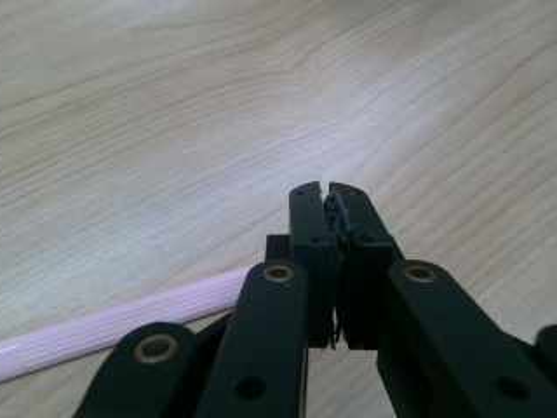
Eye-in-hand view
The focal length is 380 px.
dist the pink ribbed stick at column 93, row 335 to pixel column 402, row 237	0.12 meters.
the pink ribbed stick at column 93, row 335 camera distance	0.13 meters.
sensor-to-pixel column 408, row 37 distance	0.18 meters.
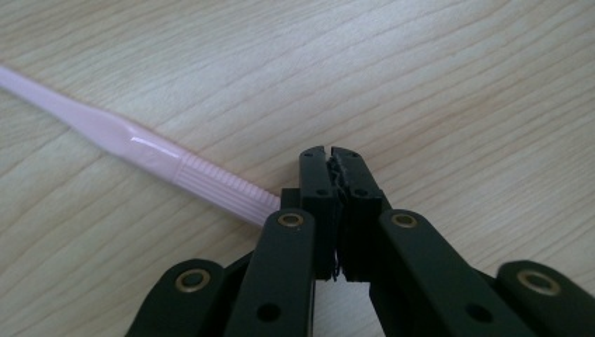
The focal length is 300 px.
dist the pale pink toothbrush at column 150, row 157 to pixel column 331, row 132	0.06 meters.
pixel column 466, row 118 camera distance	0.12 meters.
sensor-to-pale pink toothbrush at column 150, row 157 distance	0.10 meters.
